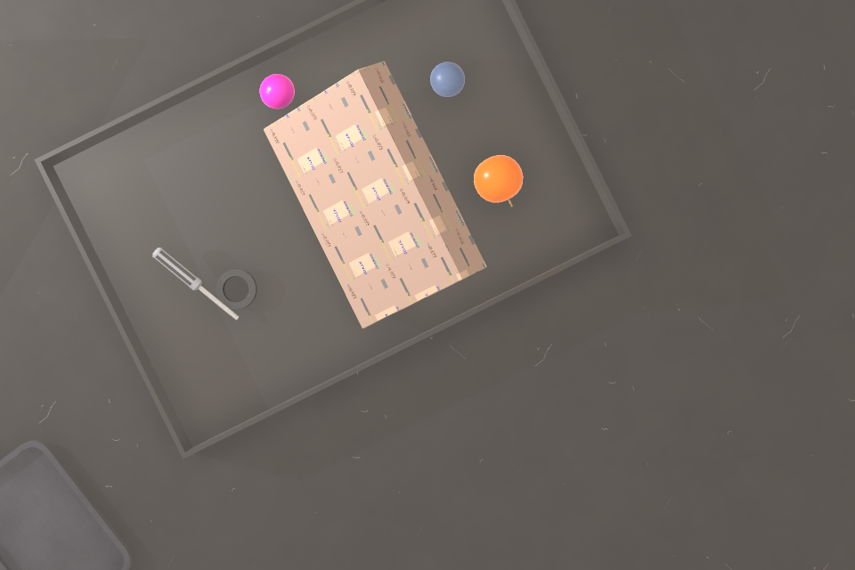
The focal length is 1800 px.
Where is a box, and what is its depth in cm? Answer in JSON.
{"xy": [374, 194], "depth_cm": 211.0}
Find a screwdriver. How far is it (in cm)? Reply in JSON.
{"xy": [186, 276], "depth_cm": 218.1}
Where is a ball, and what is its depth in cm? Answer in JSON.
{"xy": [447, 79], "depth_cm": 217.9}
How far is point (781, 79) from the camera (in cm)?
222.6
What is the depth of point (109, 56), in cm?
222.4
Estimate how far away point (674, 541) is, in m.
2.22
